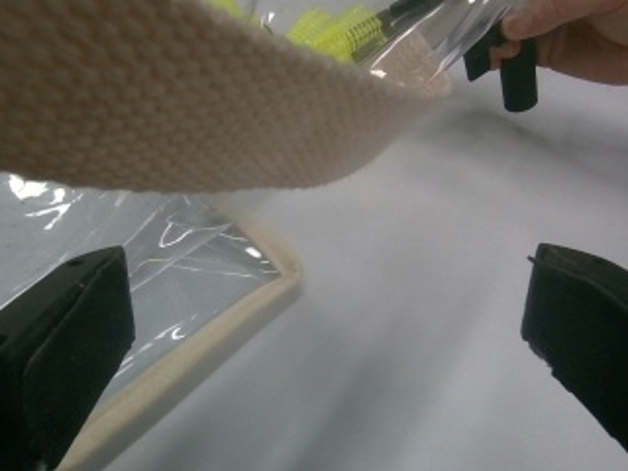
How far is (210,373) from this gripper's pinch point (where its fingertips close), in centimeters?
6.7

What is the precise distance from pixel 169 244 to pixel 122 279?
99mm

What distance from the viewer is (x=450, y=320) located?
19.4 cm

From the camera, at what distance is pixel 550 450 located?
16.3 centimetres

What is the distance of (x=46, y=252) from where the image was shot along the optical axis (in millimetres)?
168

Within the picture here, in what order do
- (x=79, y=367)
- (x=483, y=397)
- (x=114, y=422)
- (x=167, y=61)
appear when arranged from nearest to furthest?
(x=167, y=61) < (x=79, y=367) < (x=114, y=422) < (x=483, y=397)

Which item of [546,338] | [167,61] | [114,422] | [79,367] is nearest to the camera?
[167,61]

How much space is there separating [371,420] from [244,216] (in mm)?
108

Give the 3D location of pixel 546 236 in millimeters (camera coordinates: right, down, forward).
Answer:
(134, 1, 256)

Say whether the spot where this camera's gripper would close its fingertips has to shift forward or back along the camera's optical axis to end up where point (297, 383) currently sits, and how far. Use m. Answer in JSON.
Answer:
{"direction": "forward", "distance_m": 0.042}

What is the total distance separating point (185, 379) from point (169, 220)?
7.2 cm

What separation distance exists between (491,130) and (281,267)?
22.9 centimetres

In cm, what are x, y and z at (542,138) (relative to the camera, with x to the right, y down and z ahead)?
(17.8, -7.6, 34.4)

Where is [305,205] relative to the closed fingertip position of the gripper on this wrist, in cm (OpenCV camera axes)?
(-0.7, -2.4, 11.3)

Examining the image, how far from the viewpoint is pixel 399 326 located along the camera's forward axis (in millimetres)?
185

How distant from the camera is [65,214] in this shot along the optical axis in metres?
0.18

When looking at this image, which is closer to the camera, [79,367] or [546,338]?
[79,367]

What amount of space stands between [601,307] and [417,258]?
0.14 metres

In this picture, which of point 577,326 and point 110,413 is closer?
point 577,326

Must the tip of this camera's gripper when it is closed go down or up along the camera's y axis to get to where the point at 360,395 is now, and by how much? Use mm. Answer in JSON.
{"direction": "down", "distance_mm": 52}

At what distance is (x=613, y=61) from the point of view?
11.70 inches

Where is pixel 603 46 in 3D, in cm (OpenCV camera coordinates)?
(19.2, -12.6, 29.5)

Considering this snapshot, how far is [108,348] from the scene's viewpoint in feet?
0.25

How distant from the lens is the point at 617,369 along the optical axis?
0.07 meters

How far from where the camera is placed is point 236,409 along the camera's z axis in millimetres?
144

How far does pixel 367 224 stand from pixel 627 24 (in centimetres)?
21.0
